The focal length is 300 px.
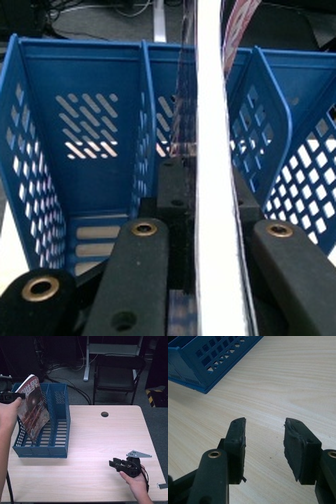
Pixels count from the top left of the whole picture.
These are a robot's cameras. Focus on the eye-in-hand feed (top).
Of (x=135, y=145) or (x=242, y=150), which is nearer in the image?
(x=242, y=150)

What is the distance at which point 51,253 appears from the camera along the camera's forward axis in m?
0.287

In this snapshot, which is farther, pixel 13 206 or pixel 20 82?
pixel 20 82

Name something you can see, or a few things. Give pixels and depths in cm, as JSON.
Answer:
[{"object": "rack", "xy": [83, 140], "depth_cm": 29.1}]

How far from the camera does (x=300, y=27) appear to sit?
1325 millimetres

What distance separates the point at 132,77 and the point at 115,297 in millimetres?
207

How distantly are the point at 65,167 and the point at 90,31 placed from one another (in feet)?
5.402

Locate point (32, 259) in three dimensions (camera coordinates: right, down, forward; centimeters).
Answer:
(-10.0, 6.8, 22.5)

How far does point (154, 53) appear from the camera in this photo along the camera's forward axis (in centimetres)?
22.2

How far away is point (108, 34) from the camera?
173.8cm

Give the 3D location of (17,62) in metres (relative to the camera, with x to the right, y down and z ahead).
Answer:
(-0.098, -0.069, 0.197)

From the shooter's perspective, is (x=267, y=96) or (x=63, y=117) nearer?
(x=267, y=96)

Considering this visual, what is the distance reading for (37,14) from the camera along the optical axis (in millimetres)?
1574

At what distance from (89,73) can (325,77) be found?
19.7 centimetres

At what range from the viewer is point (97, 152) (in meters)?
0.308

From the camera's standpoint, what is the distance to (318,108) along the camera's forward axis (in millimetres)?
276

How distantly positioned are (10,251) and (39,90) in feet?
0.792

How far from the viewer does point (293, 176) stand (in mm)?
321
